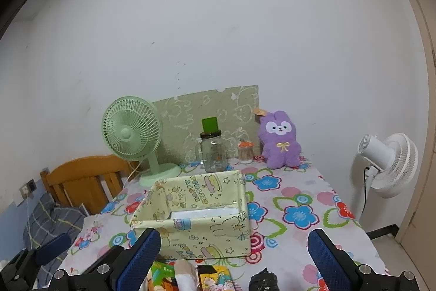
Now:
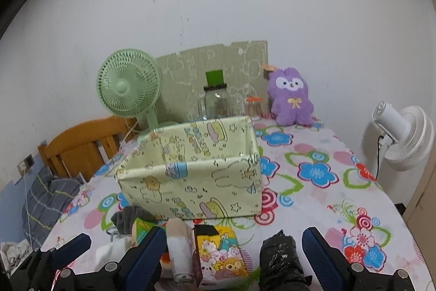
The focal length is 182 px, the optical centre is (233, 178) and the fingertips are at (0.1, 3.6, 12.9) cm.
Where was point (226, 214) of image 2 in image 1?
[222, 255]
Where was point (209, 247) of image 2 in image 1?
[209, 282]
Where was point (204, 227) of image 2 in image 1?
[205, 267]
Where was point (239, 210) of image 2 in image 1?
[232, 252]
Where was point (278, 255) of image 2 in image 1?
[262, 288]
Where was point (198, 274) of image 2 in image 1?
out of view
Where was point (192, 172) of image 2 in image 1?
[195, 226]
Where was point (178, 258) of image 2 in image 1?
[186, 290]
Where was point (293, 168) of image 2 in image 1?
[279, 212]
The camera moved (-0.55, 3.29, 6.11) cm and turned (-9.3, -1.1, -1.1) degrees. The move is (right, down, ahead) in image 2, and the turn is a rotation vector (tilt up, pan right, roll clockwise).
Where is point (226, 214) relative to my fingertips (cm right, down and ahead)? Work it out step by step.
Same point in image 1: (222, 255)
Lens distortion: small
With the camera's turn undone = (222, 255) rotated by (9.3, 1.1, 1.1) degrees = (225, 222)
Disparity in y = 222 − 214 = 8 px, too small to triangulate
Depth by eye ≈ 24.6 cm
Right of the camera = (x − centre x) × depth / focal length = (226 − 233) × 24.6 / 182 = -0.9 cm
Down from the camera = (y − centre y) × depth / focal length = (214 − 178) × 24.6 / 182 = 4.9 cm
From the fingertips = (right, down, depth) − fingertips = (-0.9, 4.9, 24.6) − (0.1, 3.6, 12.9) = (-1.0, 1.3, 11.7) cm
If I closed now, would that point be between the fingertips? no
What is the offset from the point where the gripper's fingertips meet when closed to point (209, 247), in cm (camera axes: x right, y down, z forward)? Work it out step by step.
Same point in image 1: (209, 282)
Lens distortion: too large to triangulate
Depth by eye ≈ 17.9 cm
Right of the camera ≈ -2.6 cm
Down from the camera ≈ 7.1 cm
From the fingertips = (right, down, depth) − fingertips = (-2.6, 7.1, 17.9) − (0.1, 3.6, 12.9) = (-2.7, 3.5, 5.0) cm
If I closed now, would that point be between the fingertips? no
